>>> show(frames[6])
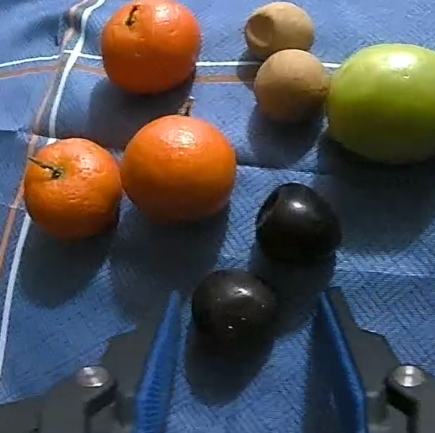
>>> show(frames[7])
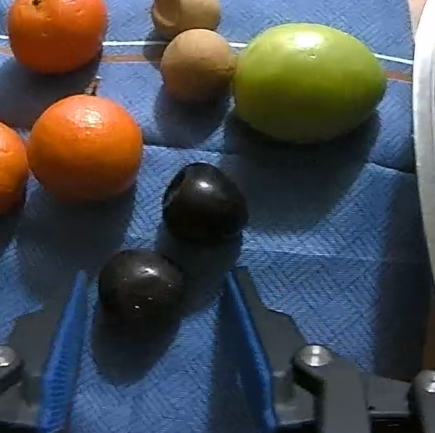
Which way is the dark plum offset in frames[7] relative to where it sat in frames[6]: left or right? left
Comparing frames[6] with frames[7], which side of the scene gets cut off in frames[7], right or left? left
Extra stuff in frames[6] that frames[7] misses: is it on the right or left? left
